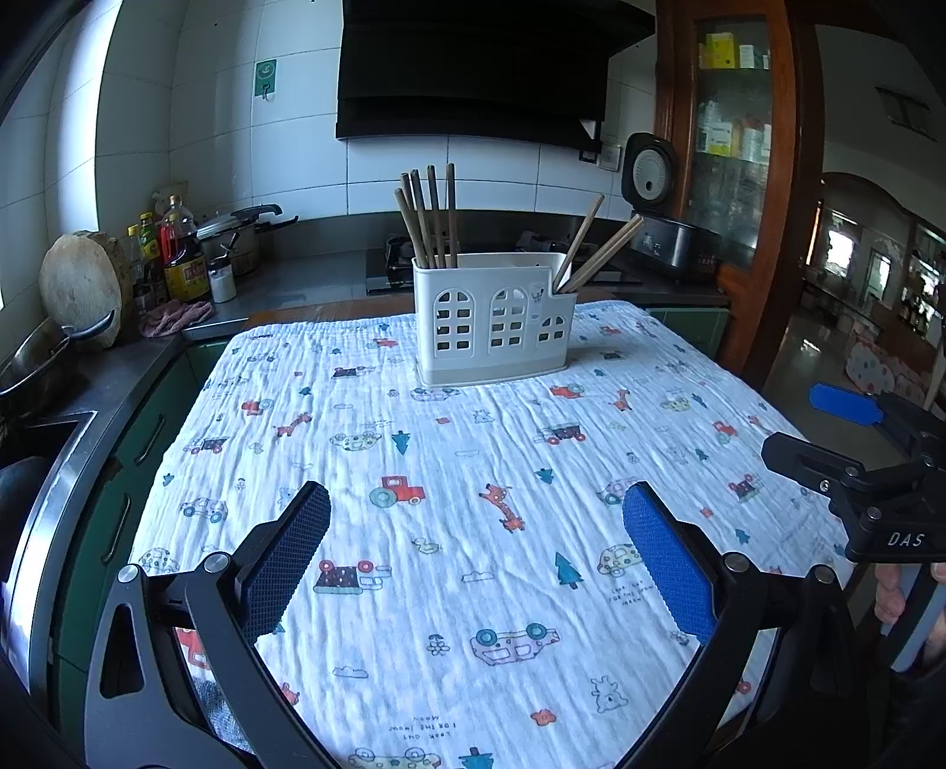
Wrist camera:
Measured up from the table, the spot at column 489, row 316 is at 8.7 cm.
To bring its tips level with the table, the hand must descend 13.9 cm.
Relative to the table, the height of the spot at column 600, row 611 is 0.0 cm.
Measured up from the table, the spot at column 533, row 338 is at 5.3 cm.
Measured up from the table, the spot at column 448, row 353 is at 4.3 cm.
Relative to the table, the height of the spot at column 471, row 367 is 2.1 cm.
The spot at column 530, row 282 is 12.4 cm above the table.
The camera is 23.8 cm above the table.
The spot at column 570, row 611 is 0.0 cm above the table.
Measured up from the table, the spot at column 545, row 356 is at 2.5 cm.
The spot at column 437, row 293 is 11.5 cm above the table.
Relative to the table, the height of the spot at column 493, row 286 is 12.1 cm.
